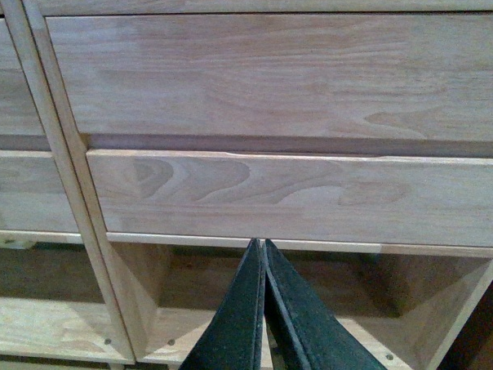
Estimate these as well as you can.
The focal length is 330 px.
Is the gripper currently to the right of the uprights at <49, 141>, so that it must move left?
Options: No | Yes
Yes
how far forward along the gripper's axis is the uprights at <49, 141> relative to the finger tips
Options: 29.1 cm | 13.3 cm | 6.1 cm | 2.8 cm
29.1 cm
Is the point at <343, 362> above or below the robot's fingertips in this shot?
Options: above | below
below
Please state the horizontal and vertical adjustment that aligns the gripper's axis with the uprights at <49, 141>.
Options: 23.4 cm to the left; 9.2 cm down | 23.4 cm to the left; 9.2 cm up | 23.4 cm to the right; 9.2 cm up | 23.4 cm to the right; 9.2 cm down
23.4 cm to the left; 9.2 cm down
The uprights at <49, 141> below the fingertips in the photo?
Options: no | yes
no
